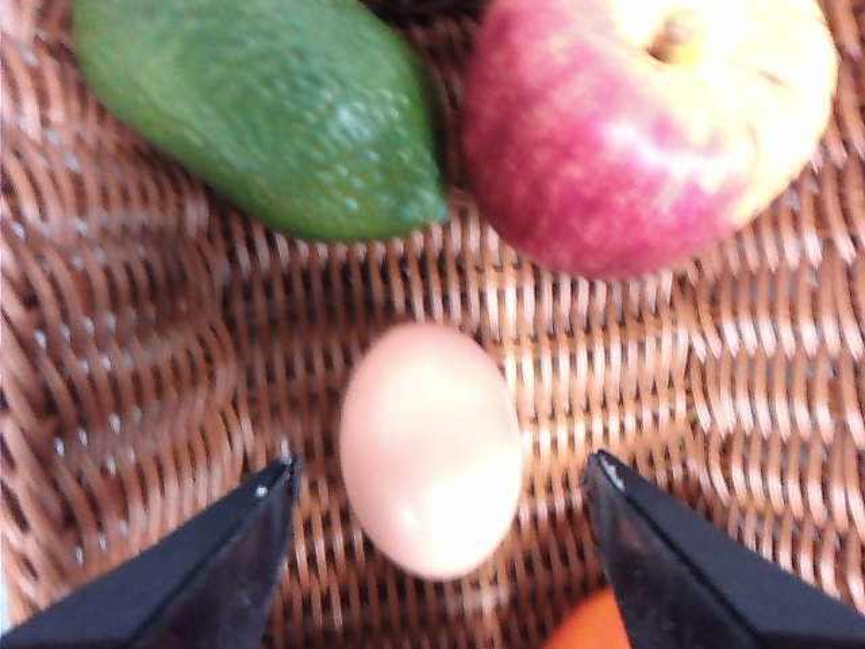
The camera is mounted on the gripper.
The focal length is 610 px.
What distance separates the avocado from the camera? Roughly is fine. 0.11 m.
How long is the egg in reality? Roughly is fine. Approximately 0.06 m.
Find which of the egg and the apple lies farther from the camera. That's the egg.
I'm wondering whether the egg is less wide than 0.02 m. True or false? False.
